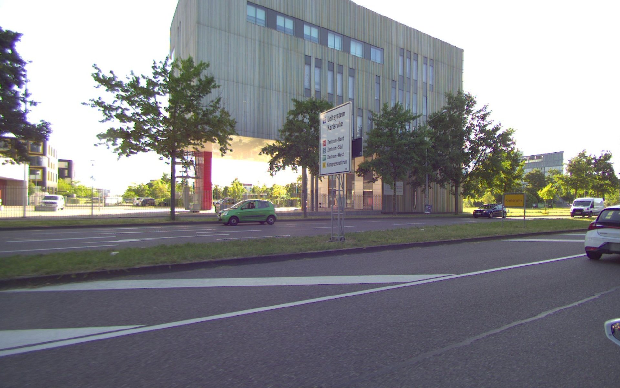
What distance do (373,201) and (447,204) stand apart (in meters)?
13.4

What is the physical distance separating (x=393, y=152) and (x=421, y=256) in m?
22.4

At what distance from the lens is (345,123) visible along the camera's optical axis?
9.35m

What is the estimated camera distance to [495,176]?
38120mm

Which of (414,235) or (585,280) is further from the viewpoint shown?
(414,235)

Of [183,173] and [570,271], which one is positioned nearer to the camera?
[570,271]

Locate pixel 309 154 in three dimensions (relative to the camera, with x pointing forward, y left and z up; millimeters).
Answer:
(24800, 201, 3171)

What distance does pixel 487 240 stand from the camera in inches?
429

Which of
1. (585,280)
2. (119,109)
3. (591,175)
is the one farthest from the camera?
(591,175)

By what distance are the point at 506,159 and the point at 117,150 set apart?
37.4 m

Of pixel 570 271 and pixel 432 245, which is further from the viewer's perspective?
pixel 432 245

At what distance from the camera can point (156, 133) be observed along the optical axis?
1998 centimetres

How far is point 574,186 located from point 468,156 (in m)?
26.9

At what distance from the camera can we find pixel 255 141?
33.6m

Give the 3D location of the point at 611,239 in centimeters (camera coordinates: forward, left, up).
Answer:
(715, -673, -92)

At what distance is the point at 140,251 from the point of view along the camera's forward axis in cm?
683

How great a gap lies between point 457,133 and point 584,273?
3083 cm

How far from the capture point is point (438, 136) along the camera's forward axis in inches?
1414

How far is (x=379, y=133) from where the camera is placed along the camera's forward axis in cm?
3136

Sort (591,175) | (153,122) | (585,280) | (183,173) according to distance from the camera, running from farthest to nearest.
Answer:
(591,175) → (183,173) → (153,122) → (585,280)

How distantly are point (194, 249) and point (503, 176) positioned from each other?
42.8 metres

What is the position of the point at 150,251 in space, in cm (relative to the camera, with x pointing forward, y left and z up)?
(669, 341, -112)

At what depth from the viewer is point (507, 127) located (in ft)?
114
